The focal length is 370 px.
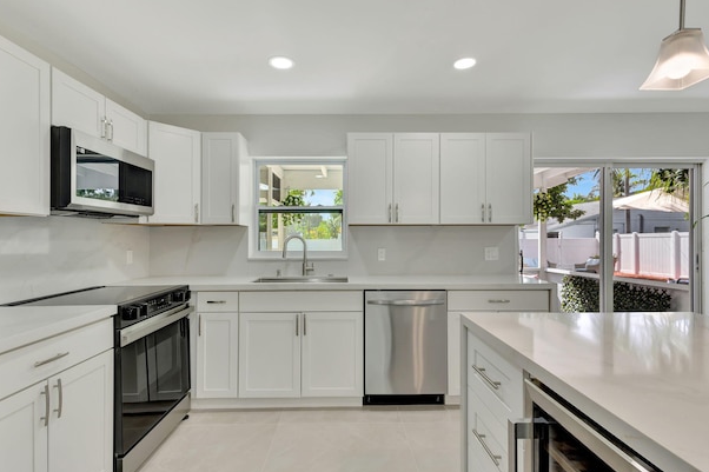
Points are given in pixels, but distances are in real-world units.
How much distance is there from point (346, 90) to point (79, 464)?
2783mm

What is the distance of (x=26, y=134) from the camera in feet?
5.56

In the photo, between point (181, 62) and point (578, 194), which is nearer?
point (181, 62)

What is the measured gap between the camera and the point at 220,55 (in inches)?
94.2

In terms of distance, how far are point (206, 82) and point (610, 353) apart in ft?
9.66

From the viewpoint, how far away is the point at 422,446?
88.8 inches

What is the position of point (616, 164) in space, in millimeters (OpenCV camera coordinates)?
(2485, -681, 3534)

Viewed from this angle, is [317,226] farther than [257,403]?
Yes

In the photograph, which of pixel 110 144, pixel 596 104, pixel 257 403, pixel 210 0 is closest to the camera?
pixel 210 0

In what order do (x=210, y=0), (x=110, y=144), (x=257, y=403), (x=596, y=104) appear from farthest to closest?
(x=596, y=104) > (x=257, y=403) > (x=110, y=144) > (x=210, y=0)

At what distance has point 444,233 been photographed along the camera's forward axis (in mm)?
3424

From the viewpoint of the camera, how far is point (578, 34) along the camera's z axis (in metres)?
2.18

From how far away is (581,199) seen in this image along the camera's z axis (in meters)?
3.54

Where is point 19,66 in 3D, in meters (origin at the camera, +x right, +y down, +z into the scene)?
(-1.51, -0.77, 1.65)

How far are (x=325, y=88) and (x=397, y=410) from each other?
8.26 feet

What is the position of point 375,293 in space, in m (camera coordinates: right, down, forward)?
(0.15, 0.43, 2.73)

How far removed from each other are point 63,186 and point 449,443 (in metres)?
2.62

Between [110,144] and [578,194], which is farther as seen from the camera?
[578,194]

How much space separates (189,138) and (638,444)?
3177mm

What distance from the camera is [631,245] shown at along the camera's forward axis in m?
3.51

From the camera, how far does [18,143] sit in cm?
165

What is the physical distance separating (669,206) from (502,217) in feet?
5.85

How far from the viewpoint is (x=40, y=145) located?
178 cm
